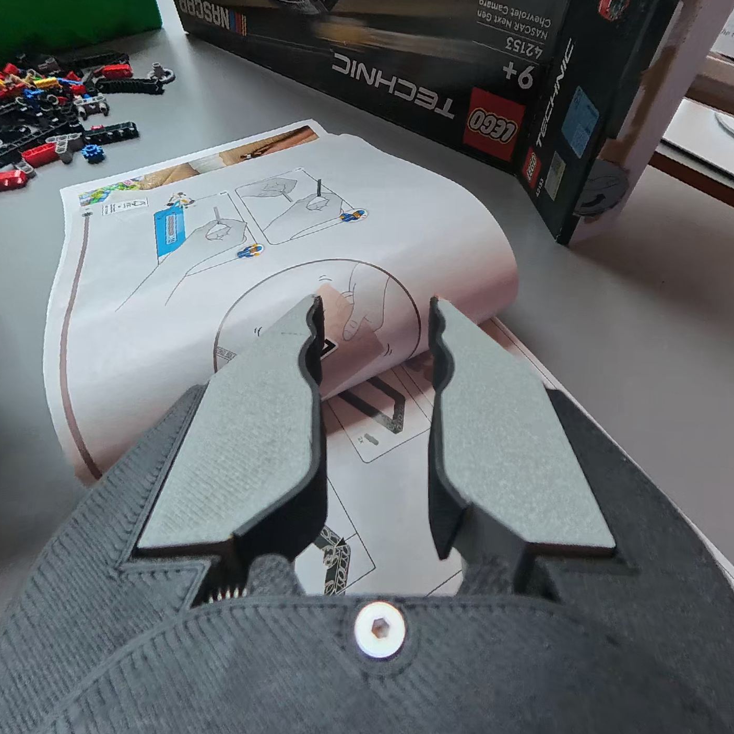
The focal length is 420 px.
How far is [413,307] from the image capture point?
0.178m

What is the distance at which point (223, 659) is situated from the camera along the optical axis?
0.163 ft

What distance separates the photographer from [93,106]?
33.9cm

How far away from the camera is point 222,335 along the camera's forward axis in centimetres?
16.3

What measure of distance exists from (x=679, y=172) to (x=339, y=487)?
12.91 inches

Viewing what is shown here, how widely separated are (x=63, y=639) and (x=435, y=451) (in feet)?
0.192

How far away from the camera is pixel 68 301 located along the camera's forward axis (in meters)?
0.187

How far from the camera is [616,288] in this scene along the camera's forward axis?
23.7 centimetres

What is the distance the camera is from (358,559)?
0.165 m

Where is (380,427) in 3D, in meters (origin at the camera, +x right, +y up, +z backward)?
(0.007, -0.026, -0.192)

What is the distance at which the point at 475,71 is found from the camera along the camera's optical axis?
10.13 inches

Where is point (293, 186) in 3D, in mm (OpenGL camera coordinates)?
(-43, 109, -246)

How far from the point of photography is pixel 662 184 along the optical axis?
11.21 inches

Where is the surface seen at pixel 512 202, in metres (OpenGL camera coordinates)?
(0.100, 0.113, -0.277)

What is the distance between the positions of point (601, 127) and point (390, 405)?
0.169m

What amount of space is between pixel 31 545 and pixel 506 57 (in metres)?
0.343
